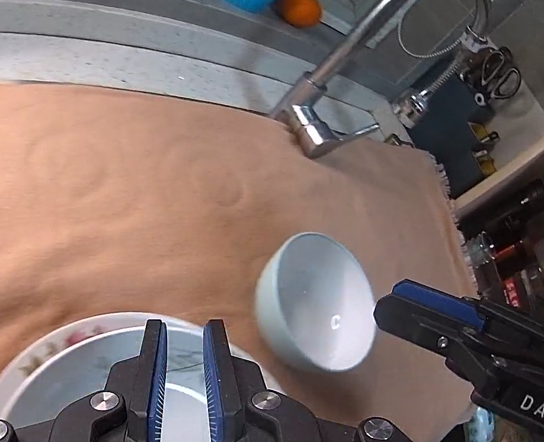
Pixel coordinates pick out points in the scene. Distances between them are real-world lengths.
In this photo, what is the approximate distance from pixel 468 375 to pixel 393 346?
275 millimetres

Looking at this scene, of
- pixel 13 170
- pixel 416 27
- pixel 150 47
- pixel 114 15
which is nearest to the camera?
pixel 13 170

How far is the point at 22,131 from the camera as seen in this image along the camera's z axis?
23.2cm

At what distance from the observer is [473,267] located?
23.96 inches

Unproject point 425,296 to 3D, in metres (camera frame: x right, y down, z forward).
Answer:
(0.087, 0.040, 0.187)

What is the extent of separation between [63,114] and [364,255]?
34.5cm

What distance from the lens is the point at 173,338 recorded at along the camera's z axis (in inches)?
7.28

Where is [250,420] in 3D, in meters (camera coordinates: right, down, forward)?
(-0.003, 0.046, 0.074)

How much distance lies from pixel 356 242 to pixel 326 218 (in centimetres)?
4.9

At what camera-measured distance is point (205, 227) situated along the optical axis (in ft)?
0.968

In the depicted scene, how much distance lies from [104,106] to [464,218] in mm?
635

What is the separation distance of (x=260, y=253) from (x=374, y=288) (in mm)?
160

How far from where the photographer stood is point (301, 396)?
0.276m

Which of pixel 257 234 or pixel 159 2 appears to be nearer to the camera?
pixel 257 234

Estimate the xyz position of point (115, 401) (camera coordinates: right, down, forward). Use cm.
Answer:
(-3.4, 4.2, 7.0)

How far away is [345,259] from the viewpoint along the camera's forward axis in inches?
11.94

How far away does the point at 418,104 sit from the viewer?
488 millimetres

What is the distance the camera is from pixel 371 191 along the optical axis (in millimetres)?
488

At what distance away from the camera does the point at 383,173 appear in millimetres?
534

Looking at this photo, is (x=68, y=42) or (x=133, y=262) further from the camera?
(x=68, y=42)

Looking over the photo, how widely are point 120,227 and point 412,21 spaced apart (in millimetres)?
721

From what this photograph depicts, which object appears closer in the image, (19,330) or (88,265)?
(19,330)

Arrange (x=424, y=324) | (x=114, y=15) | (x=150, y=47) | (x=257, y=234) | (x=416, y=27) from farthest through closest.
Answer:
1. (x=416, y=27)
2. (x=150, y=47)
3. (x=114, y=15)
4. (x=257, y=234)
5. (x=424, y=324)
